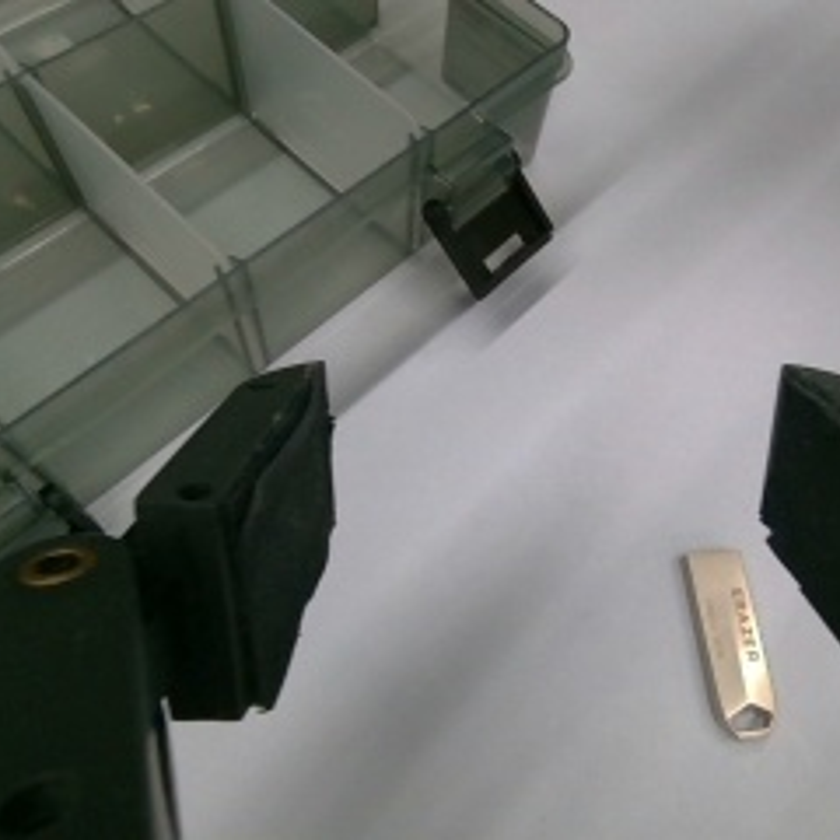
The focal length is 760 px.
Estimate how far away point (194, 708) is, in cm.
7.6
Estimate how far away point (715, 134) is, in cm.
22.4
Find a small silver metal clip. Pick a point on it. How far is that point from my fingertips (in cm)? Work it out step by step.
Where the fingertips would meet: pixel (571, 433), depth ≈ 11.2 cm
Small silver metal clip: pixel (736, 677), depth ≈ 15.4 cm
Ahead = object depth - fingertip depth = 15.4 - 11.2 = 4.2 cm
Right of the fingertips ≈ 3.7 cm
Down from the fingertips ≈ 5.0 cm
Straight-line distance = sqrt(ahead^2 + right^2 + down^2) = sqrt(4.2^2 + 3.7^2 + 5.0^2) = 7.5 cm
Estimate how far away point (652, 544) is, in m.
0.17
